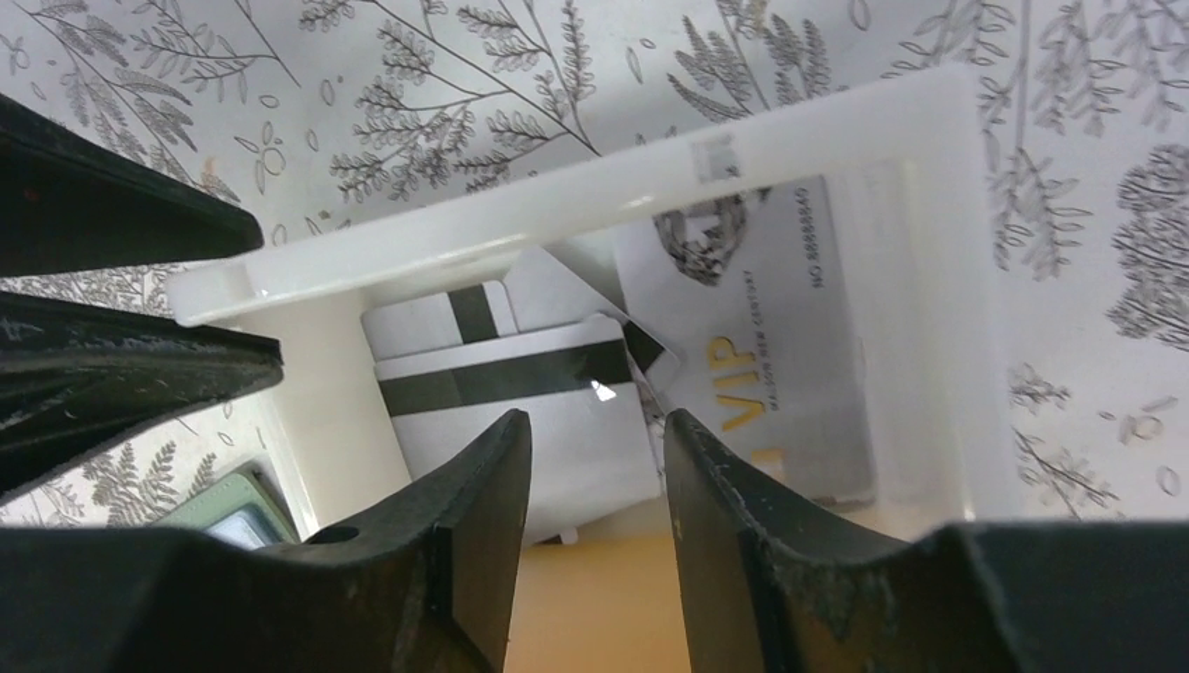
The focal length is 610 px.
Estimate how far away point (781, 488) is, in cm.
9.2
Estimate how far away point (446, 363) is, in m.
0.189
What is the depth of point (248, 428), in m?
0.219
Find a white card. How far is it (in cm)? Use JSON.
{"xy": [464, 316], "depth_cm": 18.3}
